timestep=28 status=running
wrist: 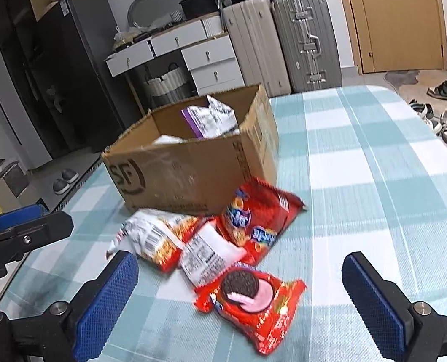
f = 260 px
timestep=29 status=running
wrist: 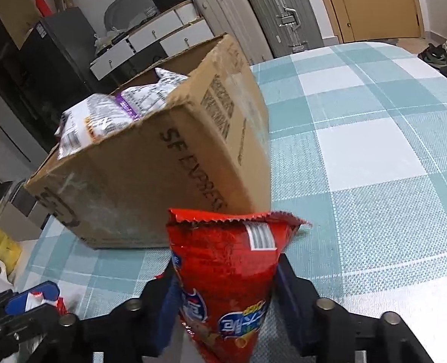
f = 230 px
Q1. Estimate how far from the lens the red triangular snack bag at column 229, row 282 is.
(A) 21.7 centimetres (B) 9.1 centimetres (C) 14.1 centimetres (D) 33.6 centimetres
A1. (B) 9.1 centimetres

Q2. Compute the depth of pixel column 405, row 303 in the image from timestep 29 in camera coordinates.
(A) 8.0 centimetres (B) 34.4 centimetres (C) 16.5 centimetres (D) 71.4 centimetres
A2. (A) 8.0 centimetres

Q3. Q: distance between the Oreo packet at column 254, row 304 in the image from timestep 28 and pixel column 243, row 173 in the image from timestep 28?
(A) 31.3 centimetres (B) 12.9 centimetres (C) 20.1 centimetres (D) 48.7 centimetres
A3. (B) 12.9 centimetres

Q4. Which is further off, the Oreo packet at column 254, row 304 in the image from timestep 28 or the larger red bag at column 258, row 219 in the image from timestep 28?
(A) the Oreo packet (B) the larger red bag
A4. (B) the larger red bag

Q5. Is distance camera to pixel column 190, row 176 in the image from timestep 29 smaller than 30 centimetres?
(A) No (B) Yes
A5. (B) Yes

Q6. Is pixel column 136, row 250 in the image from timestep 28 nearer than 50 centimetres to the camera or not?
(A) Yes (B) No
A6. (A) Yes

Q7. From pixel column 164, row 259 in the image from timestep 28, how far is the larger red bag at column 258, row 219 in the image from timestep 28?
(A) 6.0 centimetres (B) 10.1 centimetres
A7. (B) 10.1 centimetres

